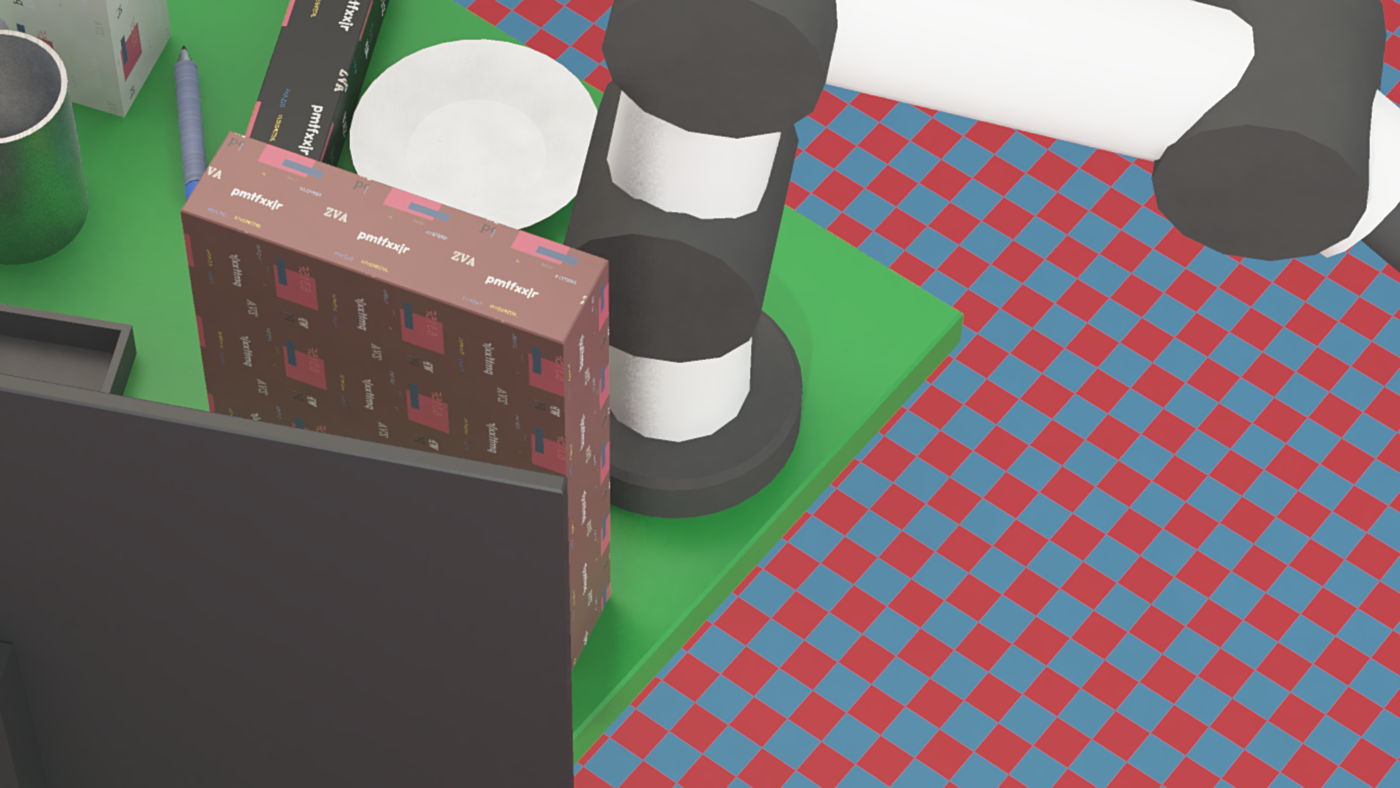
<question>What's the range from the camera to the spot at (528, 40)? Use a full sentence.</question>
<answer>Looking through the camera, the spot at (528, 40) is about 3.49 meters away.</answer>
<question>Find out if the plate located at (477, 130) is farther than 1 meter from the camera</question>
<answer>Yep.</answer>
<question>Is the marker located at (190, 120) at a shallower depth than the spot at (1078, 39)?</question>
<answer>Nope.</answer>
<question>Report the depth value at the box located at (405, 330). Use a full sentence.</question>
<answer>From where the picture was taken, the box located at (405, 330) is about 1.91 meters away.</answer>
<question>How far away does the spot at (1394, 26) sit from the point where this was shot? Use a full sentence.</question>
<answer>The spot at (1394, 26) sits 3.51 meters from the camera.</answer>
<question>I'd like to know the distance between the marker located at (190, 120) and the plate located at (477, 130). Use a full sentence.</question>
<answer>Between the marker located at (190, 120) and the plate located at (477, 130), the distance is 0.16 meters.</answer>
